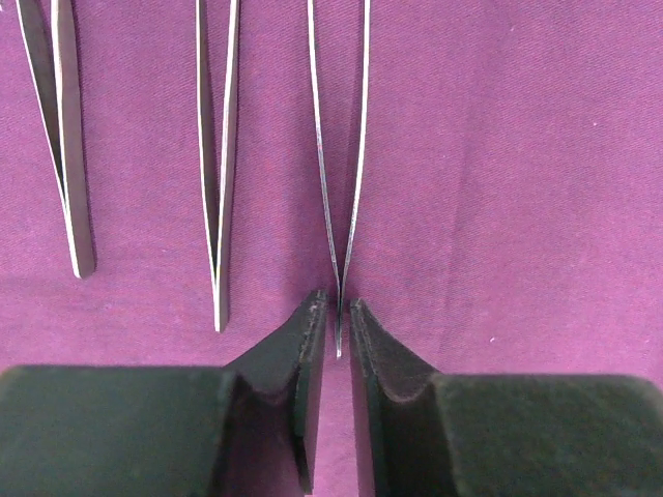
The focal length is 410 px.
<question>please estimate depth for the spot at <66, 52>
In cm, please.</question>
<answer>12.8</answer>
<question>When you look at this photo, can you tell me which of the two, the spot at <95, 300> or the spot at <418, 58>, is positioned farther away from the camera that took it?</question>
<answer>spot at <95, 300></answer>
<question>Let me know the depth of the spot at <68, 236>. In cm, please.</question>
<answer>14.0</answer>
<question>What's the distance to the spot at <244, 25> from the camera position, in cm?</question>
<answer>12.5</answer>
<question>Please compute the straight-line distance between the spot at <95, 300> and the spot at <149, 213>. In cm, please.</question>
<answer>4.2</answer>
<question>How far from the camera would you say the spot at <628, 257> is, in cm?</question>
<answer>14.1</answer>
